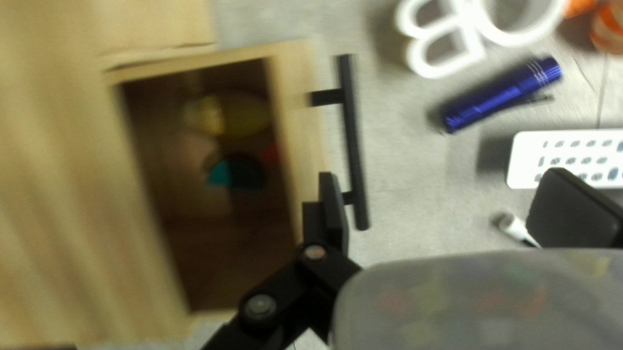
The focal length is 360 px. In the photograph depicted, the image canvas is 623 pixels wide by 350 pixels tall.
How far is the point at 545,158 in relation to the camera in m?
0.297

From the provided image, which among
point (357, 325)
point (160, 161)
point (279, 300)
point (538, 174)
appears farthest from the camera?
point (160, 161)

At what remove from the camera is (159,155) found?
330mm

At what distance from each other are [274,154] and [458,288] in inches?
10.64

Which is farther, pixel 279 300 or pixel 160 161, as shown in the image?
pixel 160 161

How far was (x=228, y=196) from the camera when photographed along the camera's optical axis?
34.6 centimetres

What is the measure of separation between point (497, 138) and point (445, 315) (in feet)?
0.973

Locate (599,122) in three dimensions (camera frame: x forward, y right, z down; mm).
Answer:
(307, 248, -45)

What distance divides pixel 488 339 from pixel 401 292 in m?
0.017

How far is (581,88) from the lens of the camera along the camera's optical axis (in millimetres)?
300

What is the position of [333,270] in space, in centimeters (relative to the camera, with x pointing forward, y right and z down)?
(9.9, 0.6, 2.7)

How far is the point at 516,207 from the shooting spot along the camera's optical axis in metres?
0.341

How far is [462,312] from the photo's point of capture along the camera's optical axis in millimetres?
69

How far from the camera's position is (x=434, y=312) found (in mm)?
70

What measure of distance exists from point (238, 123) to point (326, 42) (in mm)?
105

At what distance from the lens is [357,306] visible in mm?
73

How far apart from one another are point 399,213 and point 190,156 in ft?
0.695

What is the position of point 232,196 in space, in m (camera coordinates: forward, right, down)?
(0.347, -0.077, 0.022)

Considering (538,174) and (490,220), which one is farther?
(490,220)

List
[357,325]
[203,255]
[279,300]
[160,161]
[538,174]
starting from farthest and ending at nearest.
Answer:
1. [160,161]
2. [538,174]
3. [203,255]
4. [279,300]
5. [357,325]

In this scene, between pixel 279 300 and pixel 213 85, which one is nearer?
pixel 279 300

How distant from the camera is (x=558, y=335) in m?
0.064

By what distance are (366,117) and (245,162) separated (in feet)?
0.390
